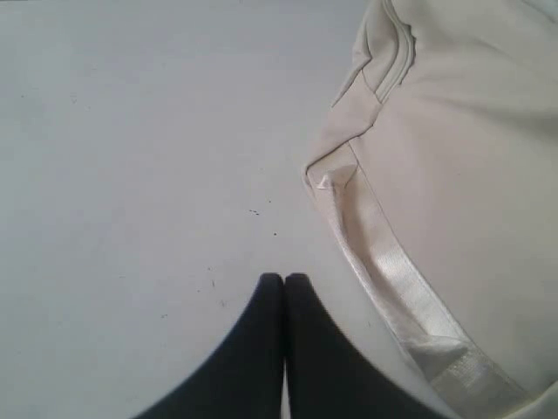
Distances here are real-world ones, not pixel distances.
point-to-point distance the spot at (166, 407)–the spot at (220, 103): 395 mm
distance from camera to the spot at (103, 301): 274 mm
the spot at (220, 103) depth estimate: 436 mm
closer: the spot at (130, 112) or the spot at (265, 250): the spot at (265, 250)
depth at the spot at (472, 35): 214 mm
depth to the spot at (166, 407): 62 mm
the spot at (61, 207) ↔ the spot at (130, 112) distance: 133 mm
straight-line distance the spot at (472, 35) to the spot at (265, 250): 178 mm
